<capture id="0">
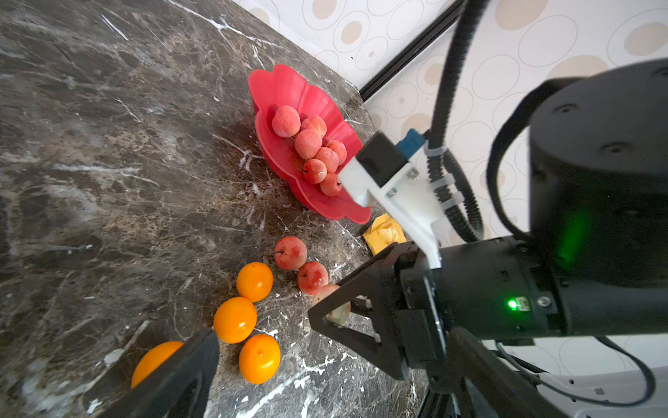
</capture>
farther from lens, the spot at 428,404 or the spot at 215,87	spot at 428,404
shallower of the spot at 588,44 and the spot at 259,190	spot at 259,190
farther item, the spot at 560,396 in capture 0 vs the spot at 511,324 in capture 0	spot at 560,396 in capture 0
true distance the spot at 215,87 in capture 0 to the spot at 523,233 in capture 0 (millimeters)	354
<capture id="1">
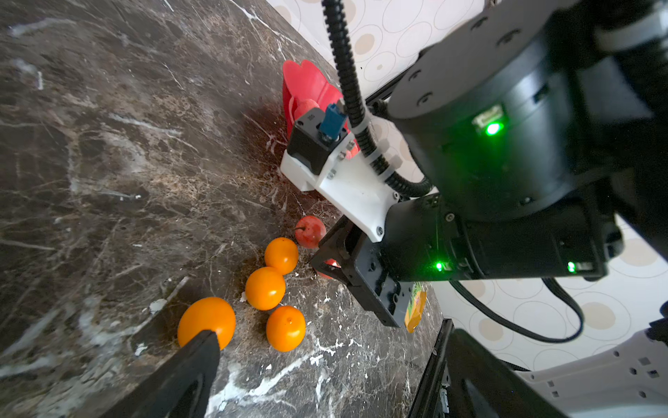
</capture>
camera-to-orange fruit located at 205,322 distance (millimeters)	142
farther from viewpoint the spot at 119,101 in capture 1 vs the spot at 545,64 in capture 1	spot at 119,101 in capture 1
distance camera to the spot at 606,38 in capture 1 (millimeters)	65
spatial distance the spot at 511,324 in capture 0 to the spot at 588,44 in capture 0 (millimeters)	744
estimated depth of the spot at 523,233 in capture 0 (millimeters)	140
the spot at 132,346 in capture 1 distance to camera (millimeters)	133
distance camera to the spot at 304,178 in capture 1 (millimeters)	166
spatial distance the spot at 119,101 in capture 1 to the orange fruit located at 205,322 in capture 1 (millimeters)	164
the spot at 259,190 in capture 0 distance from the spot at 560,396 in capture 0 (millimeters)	465
